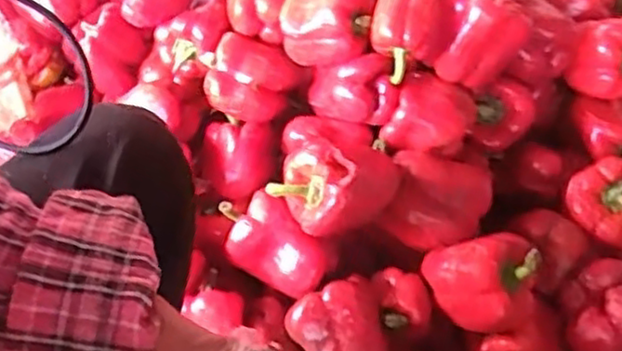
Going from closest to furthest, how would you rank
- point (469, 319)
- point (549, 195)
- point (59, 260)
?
point (59, 260), point (469, 319), point (549, 195)

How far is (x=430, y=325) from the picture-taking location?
0.765 meters

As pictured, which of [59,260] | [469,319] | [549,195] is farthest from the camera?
[549,195]

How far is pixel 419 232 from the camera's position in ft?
2.473

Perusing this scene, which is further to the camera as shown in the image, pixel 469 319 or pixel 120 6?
pixel 120 6

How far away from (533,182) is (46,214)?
2.126ft

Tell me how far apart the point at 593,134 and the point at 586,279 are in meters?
0.189

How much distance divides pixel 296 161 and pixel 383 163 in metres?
0.102

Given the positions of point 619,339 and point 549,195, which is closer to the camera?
point 619,339

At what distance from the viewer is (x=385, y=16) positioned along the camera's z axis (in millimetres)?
732

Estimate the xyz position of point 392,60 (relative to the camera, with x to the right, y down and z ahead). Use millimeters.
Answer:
(87, -124, 760)

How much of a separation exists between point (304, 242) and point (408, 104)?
18.8 cm

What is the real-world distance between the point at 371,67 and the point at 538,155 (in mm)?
247

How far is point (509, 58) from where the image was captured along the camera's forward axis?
79.8 centimetres

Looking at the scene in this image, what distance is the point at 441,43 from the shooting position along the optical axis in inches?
29.86

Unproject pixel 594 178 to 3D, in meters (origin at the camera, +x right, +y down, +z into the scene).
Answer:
(0.304, 0.002, 0.783)

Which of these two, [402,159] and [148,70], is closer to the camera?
[402,159]

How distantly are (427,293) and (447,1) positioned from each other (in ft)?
1.040

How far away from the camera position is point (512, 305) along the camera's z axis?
2.328 feet

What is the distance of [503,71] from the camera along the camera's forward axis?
82.2 centimetres

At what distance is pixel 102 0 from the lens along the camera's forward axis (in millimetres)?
854

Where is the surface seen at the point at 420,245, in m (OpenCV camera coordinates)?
(0.116, 0.074, 0.760)

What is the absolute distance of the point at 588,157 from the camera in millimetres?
853
